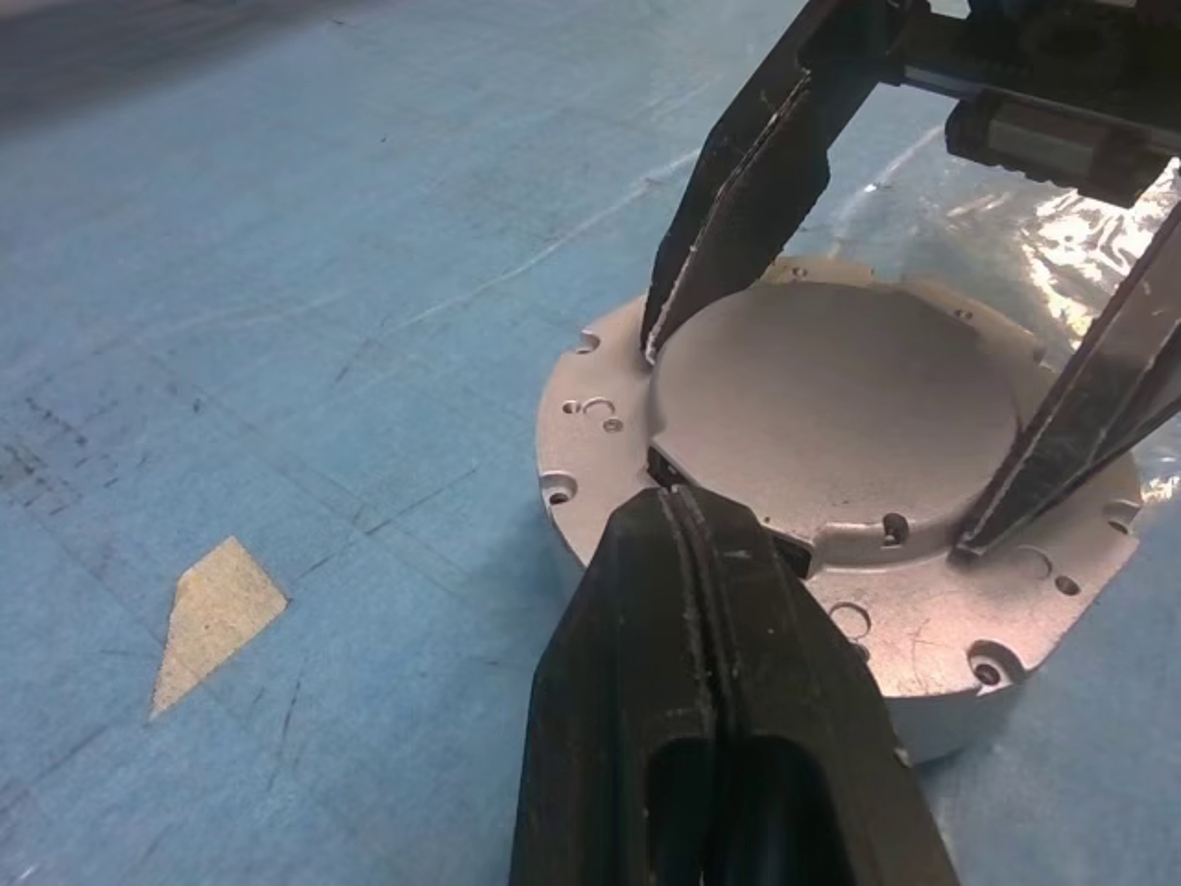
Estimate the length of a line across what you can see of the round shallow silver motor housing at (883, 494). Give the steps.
Physical size ≈ 9.1 cm
Edge pixels: (593, 326), (1083, 610)
Size in pixels = √((1083 - 593)² + (610 - 326)²) = 566 px
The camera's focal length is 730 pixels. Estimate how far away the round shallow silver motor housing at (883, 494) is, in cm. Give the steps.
Depth = focal length × physical size / size in pixels = 730 × 9.1 / 566 = 11.7 cm
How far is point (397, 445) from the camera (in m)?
0.172
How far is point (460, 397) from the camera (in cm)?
18.2
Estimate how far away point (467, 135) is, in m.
0.285
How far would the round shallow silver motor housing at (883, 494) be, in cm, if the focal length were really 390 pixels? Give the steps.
Depth = focal length × physical size / size in pixels = 390 × 9.1 / 566 = 6.3 cm
